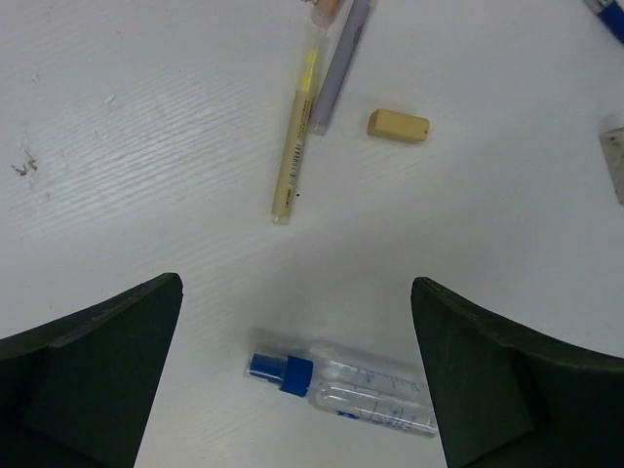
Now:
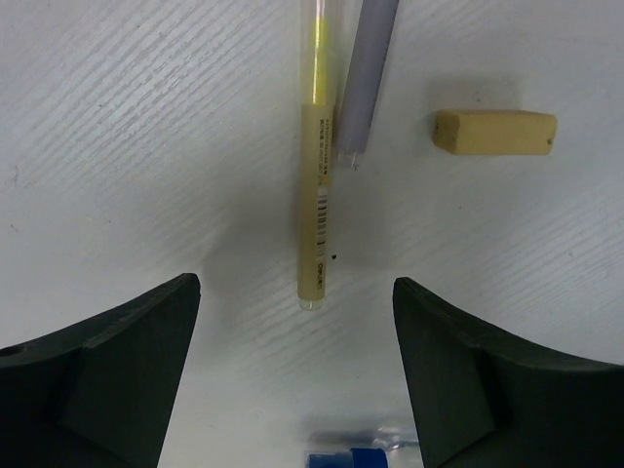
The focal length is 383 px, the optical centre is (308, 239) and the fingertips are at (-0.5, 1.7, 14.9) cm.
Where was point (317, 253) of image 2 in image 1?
[289, 181]
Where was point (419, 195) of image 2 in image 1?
[355, 162]
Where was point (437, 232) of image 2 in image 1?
[364, 188]
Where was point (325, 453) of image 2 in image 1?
[266, 354]
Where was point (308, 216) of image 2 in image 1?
[287, 155]
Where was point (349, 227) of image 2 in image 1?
[311, 174]
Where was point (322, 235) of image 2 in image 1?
[294, 170]
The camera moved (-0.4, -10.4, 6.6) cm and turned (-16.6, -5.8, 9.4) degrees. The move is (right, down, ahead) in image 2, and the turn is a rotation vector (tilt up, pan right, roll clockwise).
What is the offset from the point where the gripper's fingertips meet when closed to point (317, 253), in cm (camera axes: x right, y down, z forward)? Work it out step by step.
Same point in image 1: (289, 181)
Lens distortion: small
Without the rotation = (289, 181) rotated by (16.6, 5.8, -9.4) degrees = (308, 60)
Parallax in y = 60 − 253 = -193 px
Pixels from centre = 60 − 239 = -179 px
Depth = (focal length × move down − pixels from centre × move ahead) / parallax = (383 × (-10.4) − (-179) × 6.6) / (-193) = (-3983.2 − (-1181.4)) / (-193) = -2801.8 / (-193) = 14.5 cm
Right of the camera = (x − centre x) × depth / focal length = (317 − 308) × 14.5 / 383 = 0.3 cm
Down from the camera = (y − centre y) × depth / focal length = (253 − 239) × 14.5 / 383 = 0.5 cm
Offset = (right, down, depth) − fingertips = (0.3, 0.5, 14.5) − (-0.5, 1.7, 14.9) = (0.8, -1.2, -0.4) cm
Between the fingers? maybe
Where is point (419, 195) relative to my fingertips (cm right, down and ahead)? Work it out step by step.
Same point in image 1: (355, 162)
Lens distortion: small
Without the rotation = (355, 162) rotated by (16.6, 5.8, -9.4) degrees = (378, 22)
Parallax in y = 22 − 195 = -173 px
Pixels from centre = 22 − 239 = -217 px
Depth = (focal length × move down − pixels from centre × move ahead) / parallax = (383 × (-10.4) − (-217) × 6.6) / (-173) = (-3983.2 − (-1432.2)) / (-173) = -2551 / (-173) = 14.7 cm
Right of the camera = (x − centre x) × depth / focal length = (419 − 308) × 14.7 / 383 = 4.3 cm
Down from the camera = (y − centre y) × depth / focal length = (195 − 239) × 14.7 / 383 = -1.7 cm
Offset = (right, down, depth) − fingertips = (4.3, -1.7, 14.7) − (-0.5, 1.7, 14.9) = (4.8, -3.4, -0.2) cm
Between the fingers? no
